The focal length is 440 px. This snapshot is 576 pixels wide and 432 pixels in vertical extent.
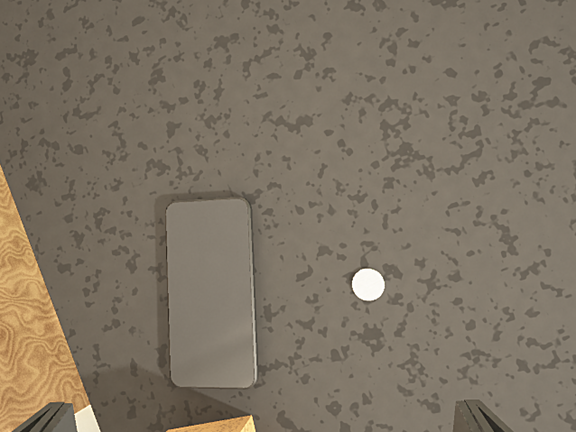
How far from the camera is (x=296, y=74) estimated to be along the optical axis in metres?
0.356

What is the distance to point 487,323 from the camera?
32.0cm

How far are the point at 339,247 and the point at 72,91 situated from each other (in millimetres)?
277

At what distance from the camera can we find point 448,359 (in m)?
0.325

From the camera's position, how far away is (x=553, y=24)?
31.8cm

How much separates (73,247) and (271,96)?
8.64 inches

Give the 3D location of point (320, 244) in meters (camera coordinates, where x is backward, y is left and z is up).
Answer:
(-0.347, -0.026, -0.023)

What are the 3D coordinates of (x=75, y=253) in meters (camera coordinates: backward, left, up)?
(-0.390, 0.188, -0.033)

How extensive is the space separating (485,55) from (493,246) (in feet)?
0.475

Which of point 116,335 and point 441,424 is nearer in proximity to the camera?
point 441,424

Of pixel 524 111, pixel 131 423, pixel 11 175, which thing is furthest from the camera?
pixel 11 175

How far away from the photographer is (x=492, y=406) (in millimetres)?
318

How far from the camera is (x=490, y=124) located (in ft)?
1.066

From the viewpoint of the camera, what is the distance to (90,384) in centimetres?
38.2

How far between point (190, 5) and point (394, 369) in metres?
0.344

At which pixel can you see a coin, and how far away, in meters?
(367,284), 0.337 meters

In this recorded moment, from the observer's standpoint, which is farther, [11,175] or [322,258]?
[11,175]

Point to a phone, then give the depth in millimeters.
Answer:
(211, 294), 355 millimeters

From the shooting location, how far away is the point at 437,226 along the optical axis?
0.330m
